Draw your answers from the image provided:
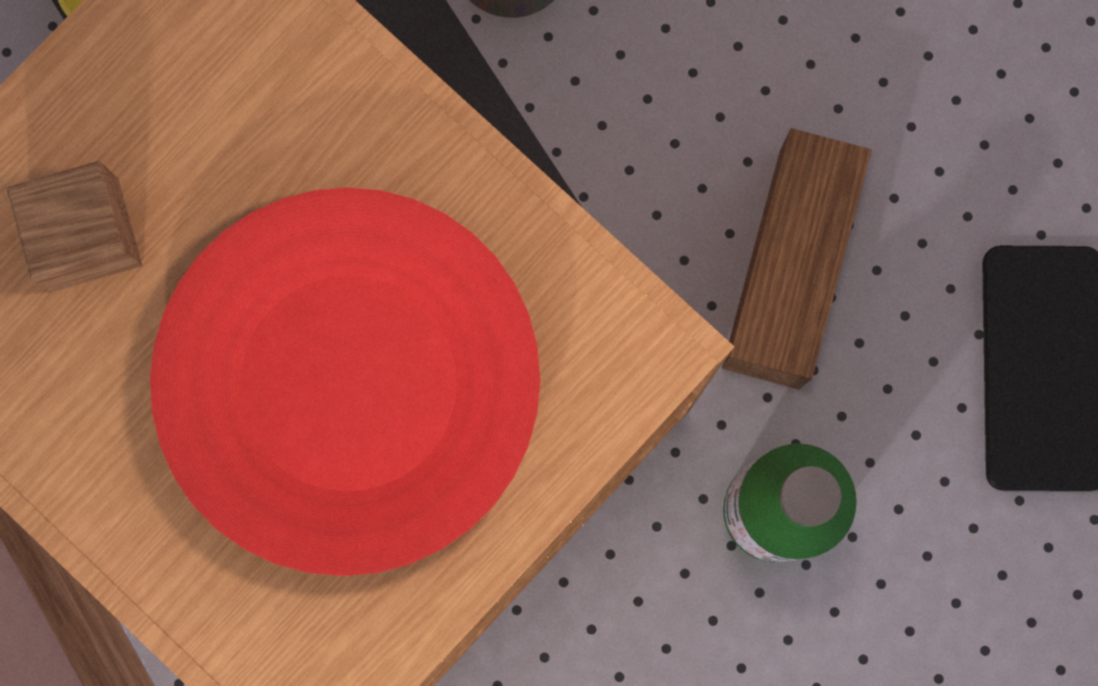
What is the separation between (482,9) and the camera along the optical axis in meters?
1.255

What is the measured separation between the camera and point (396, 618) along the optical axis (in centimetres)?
89.8

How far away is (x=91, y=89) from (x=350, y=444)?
7.83 inches

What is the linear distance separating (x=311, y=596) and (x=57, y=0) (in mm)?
504

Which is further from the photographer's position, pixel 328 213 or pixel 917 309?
pixel 917 309

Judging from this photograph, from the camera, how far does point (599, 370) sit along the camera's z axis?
0.910 metres

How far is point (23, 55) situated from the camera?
49.68 inches

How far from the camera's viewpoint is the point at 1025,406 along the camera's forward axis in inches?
48.17

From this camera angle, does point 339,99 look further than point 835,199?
No

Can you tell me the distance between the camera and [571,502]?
90.4 centimetres

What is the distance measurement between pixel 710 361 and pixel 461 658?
37.4 cm

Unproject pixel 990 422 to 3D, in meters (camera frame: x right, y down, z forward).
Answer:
(0.261, 0.047, 1.223)

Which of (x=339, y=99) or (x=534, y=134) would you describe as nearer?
(x=339, y=99)

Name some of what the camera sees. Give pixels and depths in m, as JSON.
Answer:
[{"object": "cube", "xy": [74, 226], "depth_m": 0.878}, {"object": "plate", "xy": [345, 382], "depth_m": 0.906}]

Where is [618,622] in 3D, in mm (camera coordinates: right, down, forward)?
(41, 165, 1218)

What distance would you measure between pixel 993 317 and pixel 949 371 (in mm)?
41

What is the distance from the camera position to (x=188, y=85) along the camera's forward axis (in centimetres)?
92.7

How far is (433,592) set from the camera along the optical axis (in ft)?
2.950
